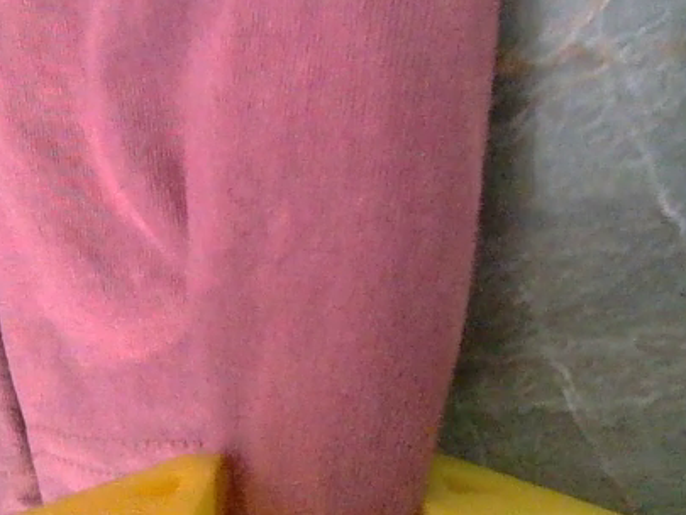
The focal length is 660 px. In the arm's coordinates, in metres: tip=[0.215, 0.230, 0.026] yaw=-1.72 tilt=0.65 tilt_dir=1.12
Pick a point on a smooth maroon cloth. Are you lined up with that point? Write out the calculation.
Smooth maroon cloth: at (122, 102)
Spot straight below the gripper: (311, 480)
Offset right in the image ≈ -0.035 m
Offset up in the image ≈ 0.051 m
Image right, in the arm's axes = (cos(yaw), sin(yaw)) = (cos(-1.72), sin(-1.72)) = (-0.149, -0.989)
Image up, in the arm's axes = (-sin(yaw), cos(yaw)) = (0.989, -0.149)
Move = offset right * image right + offset up * image up = -0.035 * (-0.149, -0.989) + 0.051 * (0.989, -0.149) = (0.056, 0.027) m
New position = tip + move = (0.215, 0.230) + (0.056, 0.027) = (0.271, 0.257) m
Distance to move = sqrt(0.056^2 + 0.027^2) = 0.062 m
Lined up (within 0.02 m)? 0.062 >= 0.02, so no
